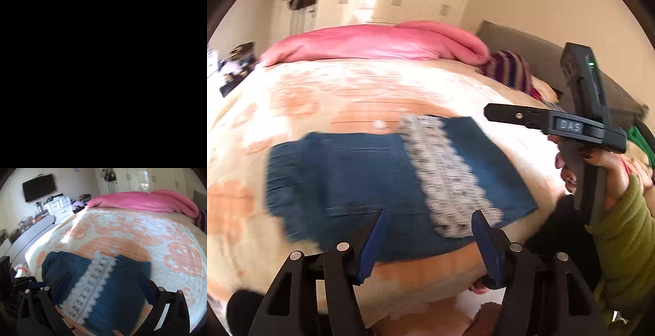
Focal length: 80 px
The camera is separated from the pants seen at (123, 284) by 18.4cm.
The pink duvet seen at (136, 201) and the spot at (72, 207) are 145.9cm apart.
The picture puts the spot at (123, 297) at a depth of 15.9cm.
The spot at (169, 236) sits 29.8cm from the camera.
